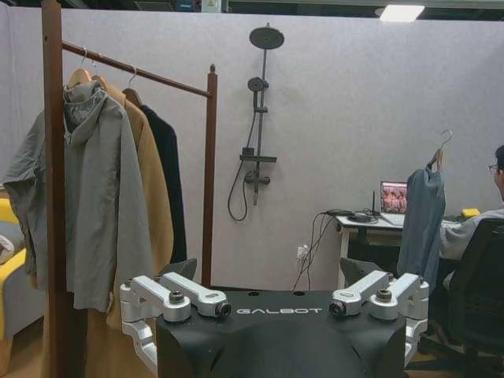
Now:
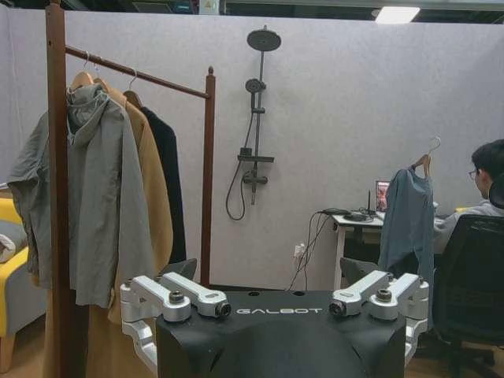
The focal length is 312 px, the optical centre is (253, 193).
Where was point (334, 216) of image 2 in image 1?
[338, 217]
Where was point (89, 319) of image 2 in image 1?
[87, 324]
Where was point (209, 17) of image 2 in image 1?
[211, 15]
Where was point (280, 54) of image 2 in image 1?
[283, 52]
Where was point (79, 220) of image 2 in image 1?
[77, 221]
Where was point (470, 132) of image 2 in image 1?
[477, 132]
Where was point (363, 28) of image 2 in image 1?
[368, 26]
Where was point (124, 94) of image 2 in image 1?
[123, 91]
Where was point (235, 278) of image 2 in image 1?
[237, 279]
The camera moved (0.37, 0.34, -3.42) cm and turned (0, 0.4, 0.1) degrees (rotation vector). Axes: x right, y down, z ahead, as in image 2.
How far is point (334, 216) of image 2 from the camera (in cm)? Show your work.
Match in image 1: (338, 217)
Lens distortion: small
With the camera's turn undone = (338, 217) rotated by (0, -0.4, -0.1) degrees = (336, 217)
Parallax in x = 336 - 334 = 2 px, too small to triangulate
Estimated depth ≈ 212.3 cm
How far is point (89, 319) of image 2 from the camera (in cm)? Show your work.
Match in image 1: (87, 324)
Lens distortion: small
With the camera's turn undone = (87, 324) rotated by (0, -0.4, -0.1) degrees = (84, 325)
Parallax in y = 325 - 319 = 6 px, too small to triangulate
Estimated depth ≈ 111.4 cm
